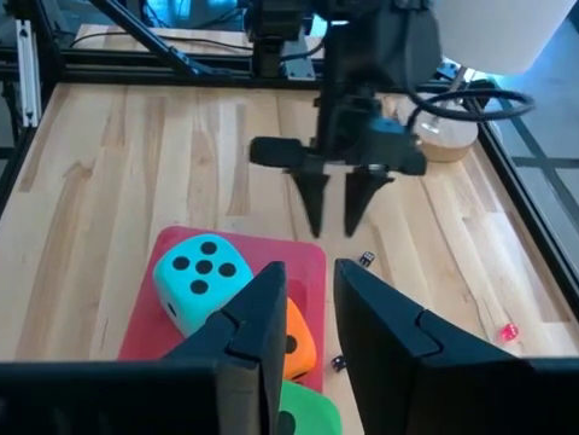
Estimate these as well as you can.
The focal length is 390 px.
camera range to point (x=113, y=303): 43.9 cm.
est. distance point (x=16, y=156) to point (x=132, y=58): 26.2 cm.
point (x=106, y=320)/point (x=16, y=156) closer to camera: Point (x=106, y=320).
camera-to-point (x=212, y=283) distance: 37.7 cm.
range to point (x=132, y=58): 68.4 cm.
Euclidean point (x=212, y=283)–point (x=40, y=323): 20.6 cm.
